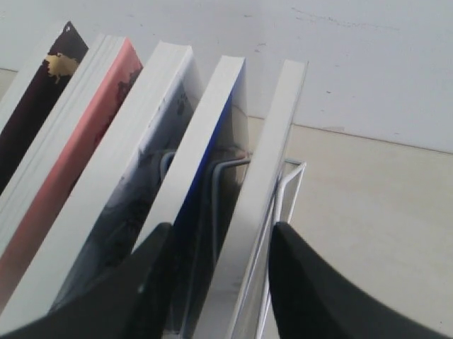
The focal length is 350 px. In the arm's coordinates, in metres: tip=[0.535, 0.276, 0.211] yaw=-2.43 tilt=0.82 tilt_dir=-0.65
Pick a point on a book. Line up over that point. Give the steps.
Book: pixel (38, 190)
Where the gripper would land: (225, 249)
Error right in the picture ≈ -0.084 m
Error up in the picture ≈ 0.029 m
Picture right, in the arm's axes = (cos(yaw), sin(yaw)) = (cos(-2.43), sin(-2.43)) = (-0.757, -0.653)
Picture up, in the arm's axes = (-sin(yaw), cos(yaw)) = (0.653, -0.757)
Move = error right × picture right + error up × picture up = -0.084 × (-0.757, -0.653) + 0.029 × (0.653, -0.757) = (0.083, 0.033) m
Target = tip + move = (0.535, 0.276) + (0.083, 0.033) = (0.618, 0.309) m
Length of the move = √(0.083² + 0.033²) = 0.089 m
Lined up to begin with (within 0.02 m)? 0.089 ≥ 0.02, so no
